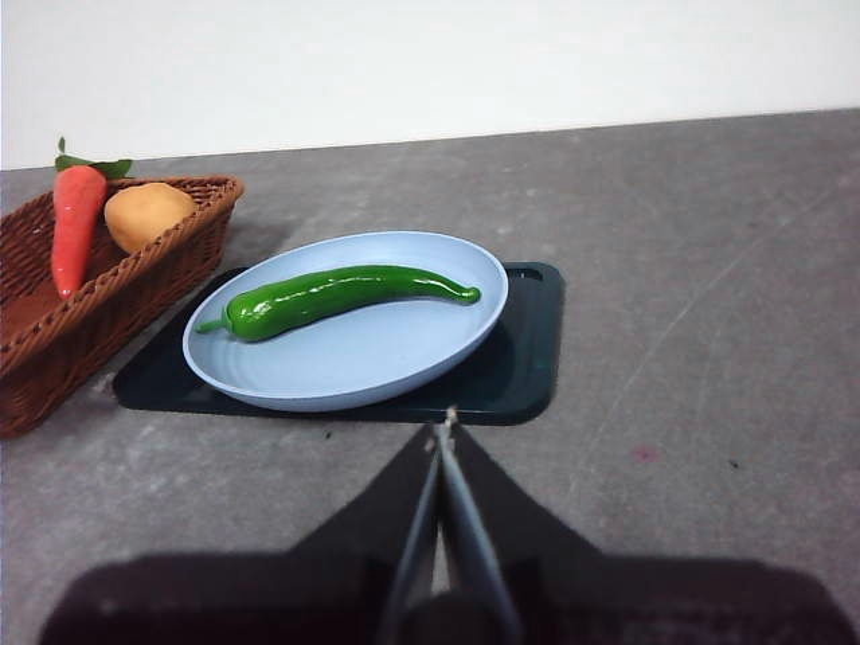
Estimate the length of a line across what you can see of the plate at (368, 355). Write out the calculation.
True span ≈ 18.8 cm
Opposite edges: (186, 359), (507, 285)
Apparent span = √((507 − 186)² + (359 − 285)²) = 329 px
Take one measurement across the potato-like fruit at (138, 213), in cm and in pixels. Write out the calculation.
True span ≈ 6.2 cm
Opposite edges: (110, 234), (174, 188)
Apparent span = √((174 − 110)² + (234 − 188)²) = 79 px
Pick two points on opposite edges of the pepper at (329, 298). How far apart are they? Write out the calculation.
True span ≈ 14.5 cm
Opposite edges: (220, 317), (447, 278)
Apparent span = √((447 − 220)² + (317 − 278)²) = 230 px
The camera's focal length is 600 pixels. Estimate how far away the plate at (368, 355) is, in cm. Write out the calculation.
Depth = focal length × true span / apparent span = 600 × 18.8 / 329 = 34.3 cm
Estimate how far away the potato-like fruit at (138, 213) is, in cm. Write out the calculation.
Depth = focal length × true span / apparent span = 600 × 6.2 / 79 = 47.1 cm
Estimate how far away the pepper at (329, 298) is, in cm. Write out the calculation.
Depth = focal length × true span / apparent span = 600 × 14.5 / 230 = 37.8 cm
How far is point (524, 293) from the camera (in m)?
0.404
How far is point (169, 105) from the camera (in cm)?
76.9
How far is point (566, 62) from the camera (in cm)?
66.2
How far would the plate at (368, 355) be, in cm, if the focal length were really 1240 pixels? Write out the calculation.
Depth = focal length × true span / apparent span = 1240 × 18.8 / 329 = 70.9 cm
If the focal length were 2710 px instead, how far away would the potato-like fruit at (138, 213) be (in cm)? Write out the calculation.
Depth = focal length × true span / apparent span = 2710 × 6.2 / 79 = 212.7 cm
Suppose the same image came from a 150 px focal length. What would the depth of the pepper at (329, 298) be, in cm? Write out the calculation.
Depth = focal length × true span / apparent span = 150 × 14.5 / 230 = 9.5 cm
